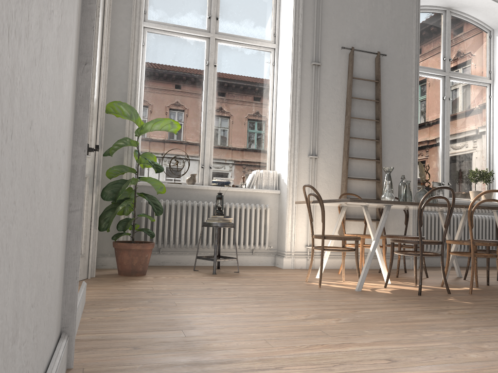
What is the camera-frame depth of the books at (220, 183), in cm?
526.8
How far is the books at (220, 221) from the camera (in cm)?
467.6
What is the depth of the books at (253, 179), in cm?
540.5
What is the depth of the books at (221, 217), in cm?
468.6
